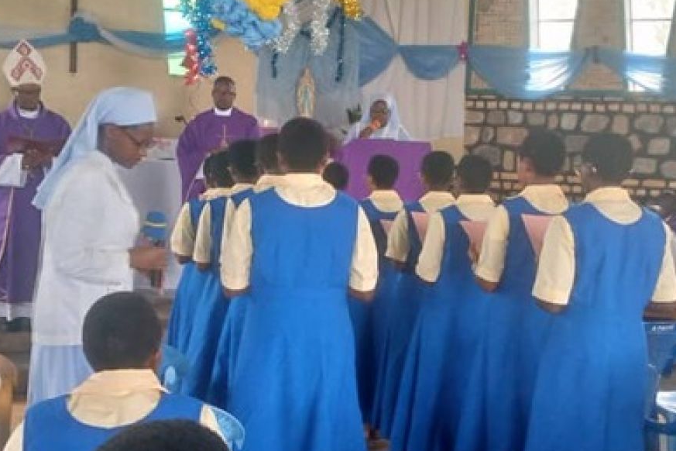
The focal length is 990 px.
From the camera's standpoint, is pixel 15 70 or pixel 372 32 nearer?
pixel 15 70

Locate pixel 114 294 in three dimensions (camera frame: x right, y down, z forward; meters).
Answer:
(-0.47, 0.15, 2.13)

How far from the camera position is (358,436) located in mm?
3588

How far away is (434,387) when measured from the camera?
4.44 meters

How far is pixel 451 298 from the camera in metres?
4.38

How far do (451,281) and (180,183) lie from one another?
3353 mm

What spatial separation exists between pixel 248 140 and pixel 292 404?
1626 mm

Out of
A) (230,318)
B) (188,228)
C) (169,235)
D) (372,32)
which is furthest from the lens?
(372,32)

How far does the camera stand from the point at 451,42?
986cm

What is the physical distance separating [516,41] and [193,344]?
21.6ft

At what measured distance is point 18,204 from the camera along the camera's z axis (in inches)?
244

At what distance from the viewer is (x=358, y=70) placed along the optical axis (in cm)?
945

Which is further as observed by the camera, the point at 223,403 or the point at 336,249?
the point at 223,403

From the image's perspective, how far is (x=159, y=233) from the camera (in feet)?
12.8

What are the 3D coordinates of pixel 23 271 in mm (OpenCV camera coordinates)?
(-1956, 288, 6237)

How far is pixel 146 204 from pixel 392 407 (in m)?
2.98

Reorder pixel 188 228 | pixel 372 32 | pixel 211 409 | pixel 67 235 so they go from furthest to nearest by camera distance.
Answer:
pixel 372 32, pixel 188 228, pixel 67 235, pixel 211 409

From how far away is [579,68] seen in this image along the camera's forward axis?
9.41 m

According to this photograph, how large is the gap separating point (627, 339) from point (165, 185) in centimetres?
446

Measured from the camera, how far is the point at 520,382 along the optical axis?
4100 millimetres

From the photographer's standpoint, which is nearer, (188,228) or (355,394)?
(355,394)

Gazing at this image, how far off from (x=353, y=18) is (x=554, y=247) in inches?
234

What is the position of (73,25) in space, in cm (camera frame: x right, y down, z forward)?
(-261, -197, 992)
